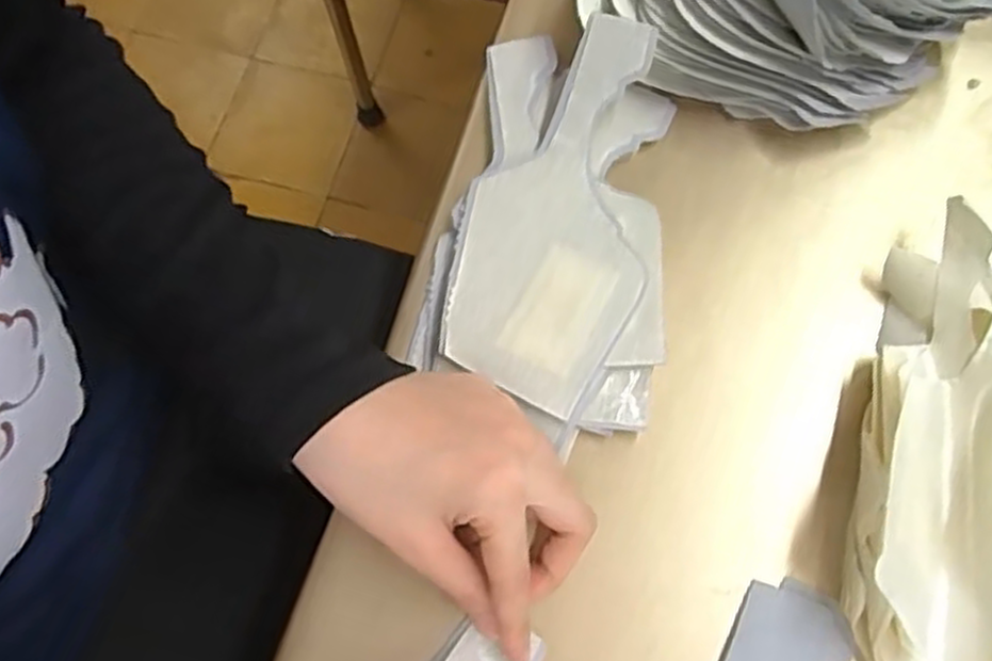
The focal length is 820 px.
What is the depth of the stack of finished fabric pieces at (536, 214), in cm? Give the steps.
Edges: (644, 24), (538, 426)
Real span ≈ 19.0 cm
Span in pixels = sqrt((644 - 538)^2 + (426 - 24)^2) = 416 px
Depth = focal length * real span / span in pixels = 820 * 19.0 / 416 = 37.5 cm
